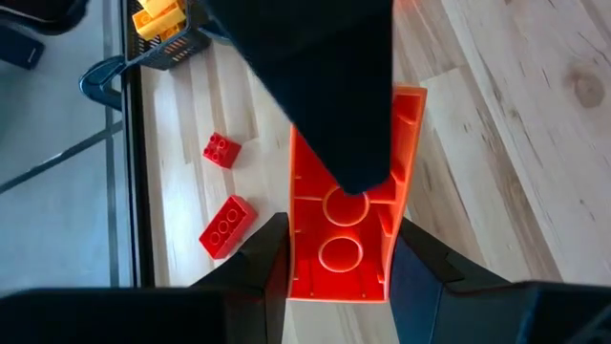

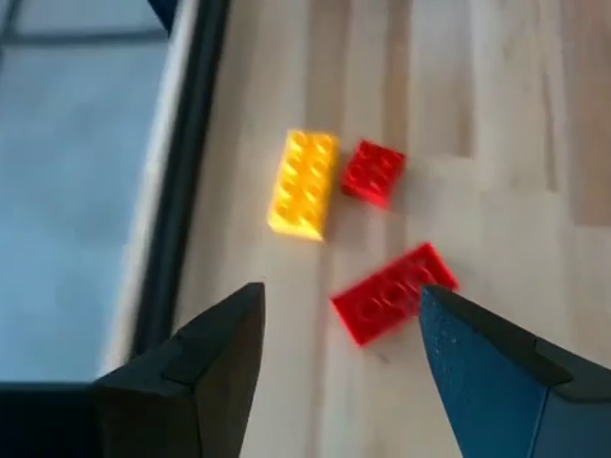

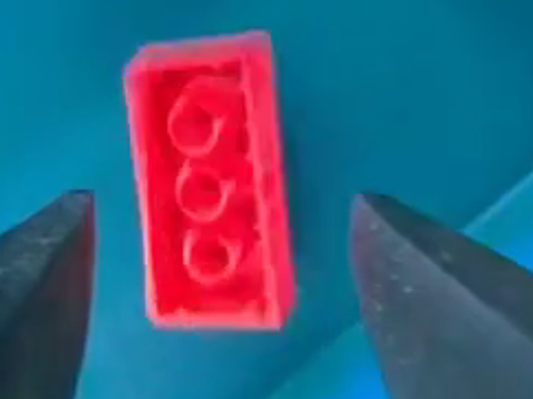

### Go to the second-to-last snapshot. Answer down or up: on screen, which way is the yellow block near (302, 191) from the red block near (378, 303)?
up

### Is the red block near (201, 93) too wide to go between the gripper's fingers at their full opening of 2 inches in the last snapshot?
No

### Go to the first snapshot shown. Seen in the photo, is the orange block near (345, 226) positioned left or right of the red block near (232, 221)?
right

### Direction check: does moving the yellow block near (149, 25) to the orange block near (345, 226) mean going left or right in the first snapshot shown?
right

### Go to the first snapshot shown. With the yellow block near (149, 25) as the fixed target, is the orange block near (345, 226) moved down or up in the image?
up

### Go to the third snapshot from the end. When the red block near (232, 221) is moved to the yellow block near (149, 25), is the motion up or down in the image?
up

